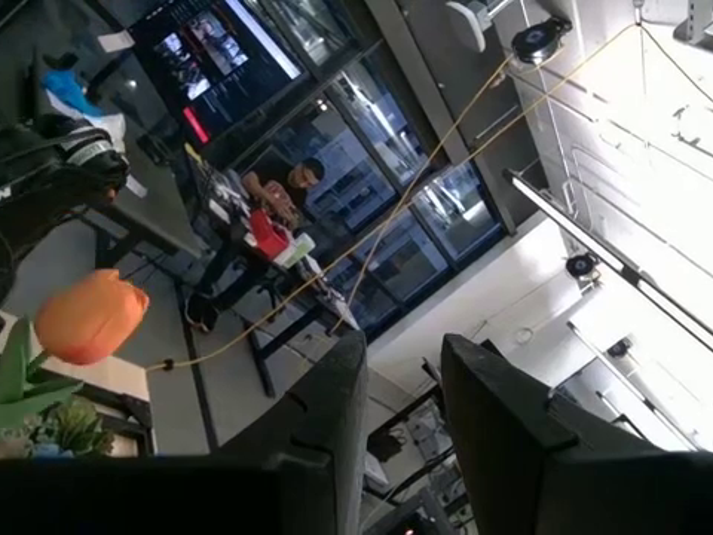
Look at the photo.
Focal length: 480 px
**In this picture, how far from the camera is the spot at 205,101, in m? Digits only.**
1.17

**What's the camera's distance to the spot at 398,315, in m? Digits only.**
4.92

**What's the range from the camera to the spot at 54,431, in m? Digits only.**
0.65

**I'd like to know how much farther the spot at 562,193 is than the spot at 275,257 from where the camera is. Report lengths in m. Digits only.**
1.81

